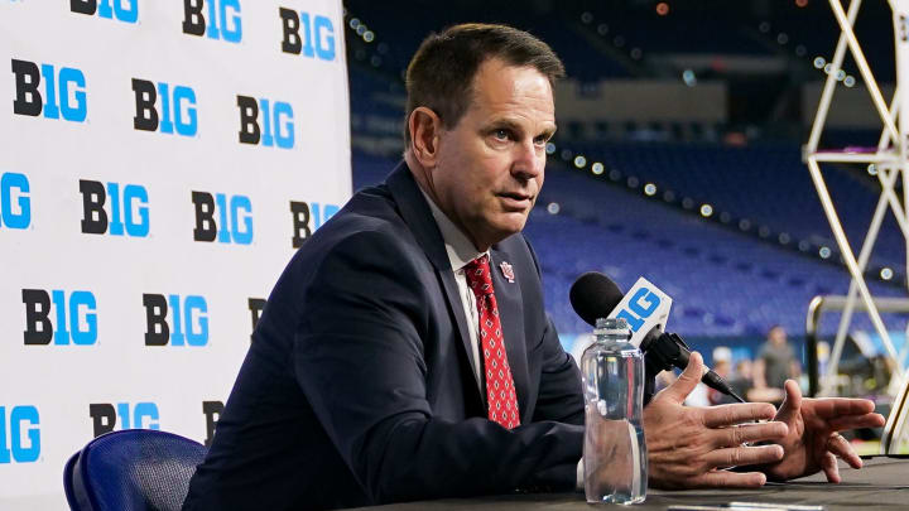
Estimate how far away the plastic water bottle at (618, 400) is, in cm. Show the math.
Edge pixels: (612, 318), (615, 504)
True size across the view ≈ 19.2 cm
Size in the image = sqrt((615 - 612)^2 + (504 - 318)^2) = 186 px
Focal length ≈ 4780 px
Distance = focal length * true size / size in the image = 4780 * 19.2 / 186 = 493.4 cm
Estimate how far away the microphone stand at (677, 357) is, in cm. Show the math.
Edge pixels: (645, 398), (742, 398)
True size across the view ≈ 10.4 cm
Size in the image = 742 - 645 = 97 px
Distance = focal length * true size / size in the image = 4780 * 10.4 / 97 = 512.5 cm
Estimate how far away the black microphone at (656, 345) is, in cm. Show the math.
Edge pixels: (572, 283), (744, 401)
True size across the view ≈ 22.4 cm
Size in the image = sqrt((744 - 572)^2 + (401 - 283)^2) = 209 px
Distance = focal length * true size / size in the image = 4780 * 22.4 / 209 = 512.3 cm
